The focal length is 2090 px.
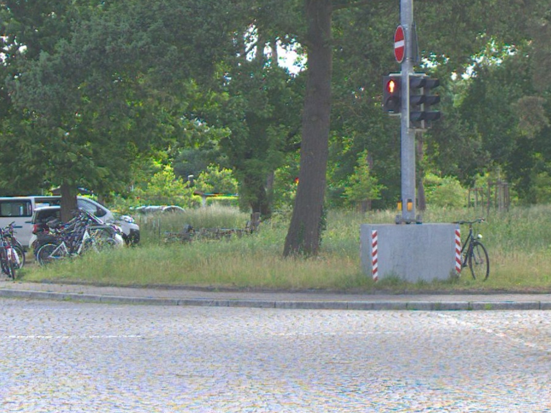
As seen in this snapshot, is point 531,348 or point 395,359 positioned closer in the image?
point 395,359

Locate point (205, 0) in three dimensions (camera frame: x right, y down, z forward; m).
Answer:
(-1.25, -3.69, 37.69)

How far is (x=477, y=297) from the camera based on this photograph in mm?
31592

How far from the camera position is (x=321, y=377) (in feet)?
59.4

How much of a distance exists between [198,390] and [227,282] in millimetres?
18607

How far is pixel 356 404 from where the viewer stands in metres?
15.6

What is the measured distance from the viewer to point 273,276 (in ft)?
114

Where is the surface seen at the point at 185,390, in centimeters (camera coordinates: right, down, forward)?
(-72, 145, 1652)

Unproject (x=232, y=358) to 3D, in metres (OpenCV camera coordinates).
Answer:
(-0.41, 1.44, 20.03)

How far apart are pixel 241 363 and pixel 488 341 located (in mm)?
3797

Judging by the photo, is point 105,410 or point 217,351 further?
point 217,351

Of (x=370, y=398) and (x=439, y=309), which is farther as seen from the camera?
(x=439, y=309)

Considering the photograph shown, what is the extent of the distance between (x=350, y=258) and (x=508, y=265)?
3531mm

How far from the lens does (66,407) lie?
1526 cm

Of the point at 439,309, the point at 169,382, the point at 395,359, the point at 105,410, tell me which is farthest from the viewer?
the point at 439,309

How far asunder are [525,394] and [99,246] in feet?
98.3

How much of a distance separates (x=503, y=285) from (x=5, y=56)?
72.2 ft

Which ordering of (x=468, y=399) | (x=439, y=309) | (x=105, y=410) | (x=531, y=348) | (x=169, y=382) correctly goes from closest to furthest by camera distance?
(x=105, y=410), (x=468, y=399), (x=169, y=382), (x=531, y=348), (x=439, y=309)

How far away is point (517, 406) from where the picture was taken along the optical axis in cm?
1572

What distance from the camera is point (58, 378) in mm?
17698

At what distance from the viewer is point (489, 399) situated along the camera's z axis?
16131 mm

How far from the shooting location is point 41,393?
1632cm

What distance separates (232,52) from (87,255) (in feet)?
18.5
